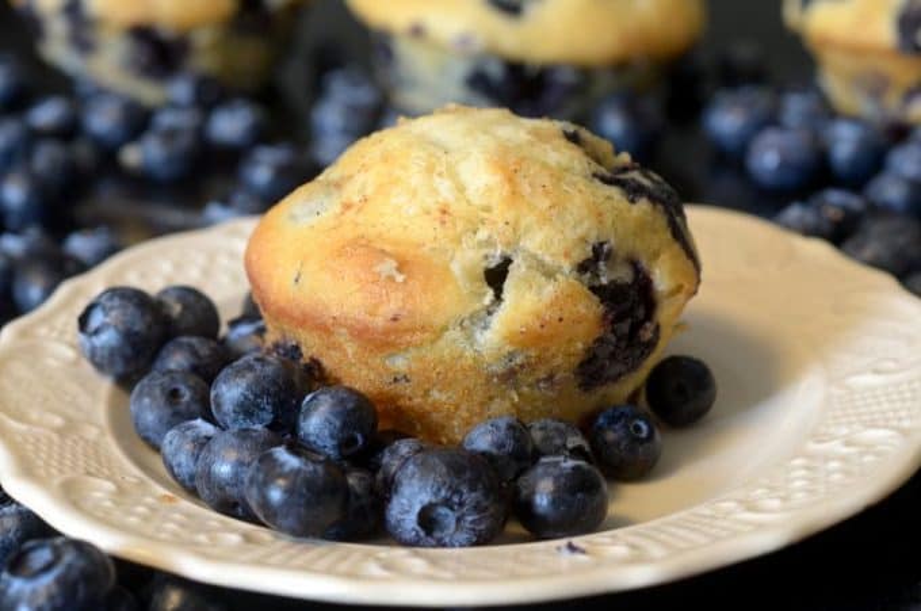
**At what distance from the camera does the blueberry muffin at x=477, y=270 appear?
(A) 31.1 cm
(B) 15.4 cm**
(A) 31.1 cm

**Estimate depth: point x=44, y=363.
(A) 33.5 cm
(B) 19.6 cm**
(A) 33.5 cm

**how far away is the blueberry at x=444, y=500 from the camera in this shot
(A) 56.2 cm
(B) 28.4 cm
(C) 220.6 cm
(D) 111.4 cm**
(B) 28.4 cm

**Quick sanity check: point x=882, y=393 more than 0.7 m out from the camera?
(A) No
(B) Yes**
(A) No

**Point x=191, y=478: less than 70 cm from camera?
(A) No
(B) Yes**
(B) Yes

